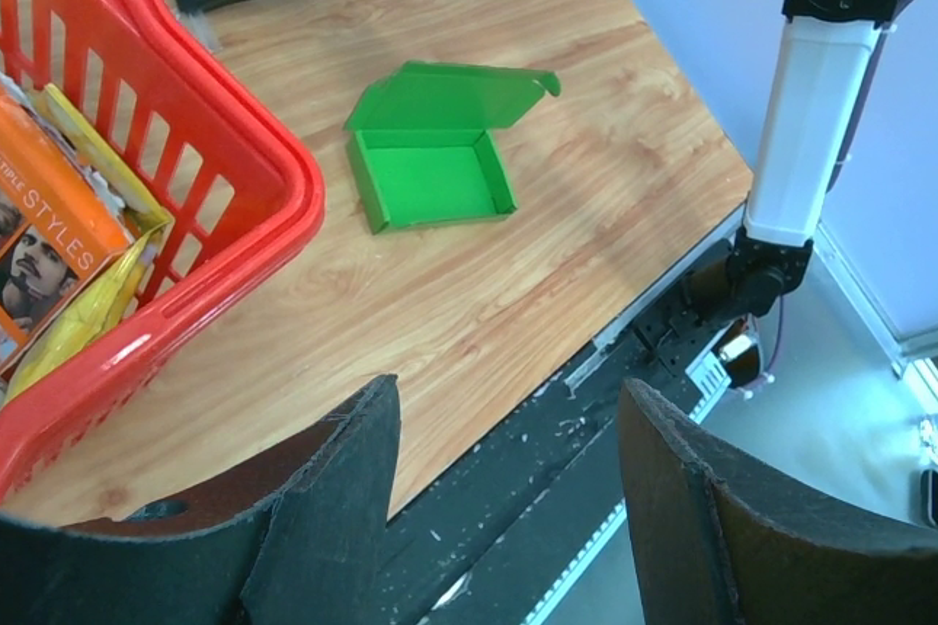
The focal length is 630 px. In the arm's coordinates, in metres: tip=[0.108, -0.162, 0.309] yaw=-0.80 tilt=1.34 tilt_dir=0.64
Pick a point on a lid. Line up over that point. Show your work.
Lid: pixel (435, 95)
Going straight down, the gripper lands at: (275, 507)
Gap right in the picture ≈ 0.055 m
Gap up in the picture ≈ 0.287 m
Picture right, in the arm's axes = (cos(yaw), sin(yaw)) = (cos(-0.80), sin(-0.80)) = (0.697, -0.717)
Picture up, in the arm's axes = (-sin(yaw), cos(yaw)) = (0.717, 0.697)
Move = gap right × picture right + gap up × picture up = 0.055 × (0.697, -0.717) + 0.287 × (0.717, 0.697) = (0.244, 0.161) m
New position = tip + move = (0.108, -0.162) + (0.244, 0.161) = (0.352, -0.001) m
Length of the move = √(0.244² + 0.161²) = 0.292 m
Lined up before moving (within 0.02 m)? 0.292 ≥ 0.02, so no
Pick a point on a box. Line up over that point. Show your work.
Box: pixel (422, 151)
Going straight down, the gripper lands at: (275, 507)
Gap right in the picture ≈ 0.078 m
Gap up in the picture ≈ 0.302 m
Picture right, in the arm's axes = (cos(yaw), sin(yaw)) = (cos(-0.80), sin(-0.80)) = (0.697, -0.717)
Picture up, in the arm's axes = (-sin(yaw), cos(yaw)) = (0.717, 0.697)
Move = gap right × picture right + gap up × picture up = 0.078 × (0.697, -0.717) + 0.302 × (0.717, 0.697) = (0.271, 0.155) m
New position = tip + move = (0.108, -0.162) + (0.271, 0.155) = (0.379, -0.007) m
Length of the move = √(0.271² + 0.155²) = 0.312 m
Lined up before moving (within 0.02 m)? 0.312 ≥ 0.02, so no
